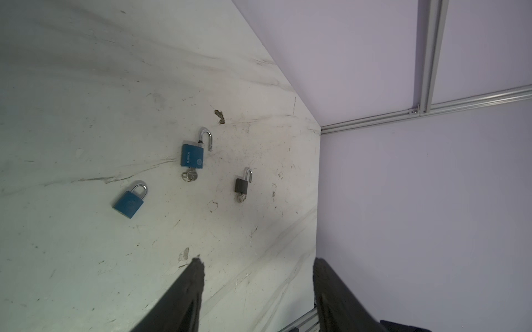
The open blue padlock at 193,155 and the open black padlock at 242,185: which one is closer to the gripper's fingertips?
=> the open blue padlock
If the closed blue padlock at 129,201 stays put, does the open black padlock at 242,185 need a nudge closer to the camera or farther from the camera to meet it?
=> closer
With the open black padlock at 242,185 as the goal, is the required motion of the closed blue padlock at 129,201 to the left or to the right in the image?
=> right
